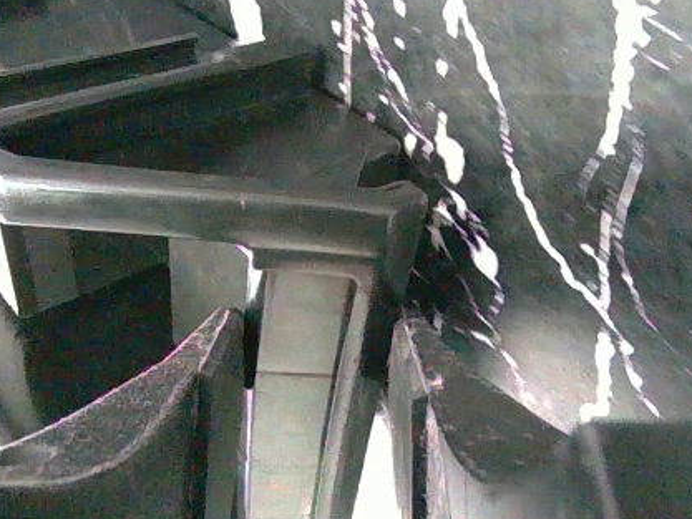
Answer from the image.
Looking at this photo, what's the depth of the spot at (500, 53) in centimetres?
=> 12.6
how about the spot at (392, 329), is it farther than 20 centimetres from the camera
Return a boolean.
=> False
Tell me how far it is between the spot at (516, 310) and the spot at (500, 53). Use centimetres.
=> 5.1
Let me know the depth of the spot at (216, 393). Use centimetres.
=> 10.3
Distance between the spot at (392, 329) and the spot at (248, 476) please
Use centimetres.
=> 4.4
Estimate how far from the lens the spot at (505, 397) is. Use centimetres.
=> 9.4
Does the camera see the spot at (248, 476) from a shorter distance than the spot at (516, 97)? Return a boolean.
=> False
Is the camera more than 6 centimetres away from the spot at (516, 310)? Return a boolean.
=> True
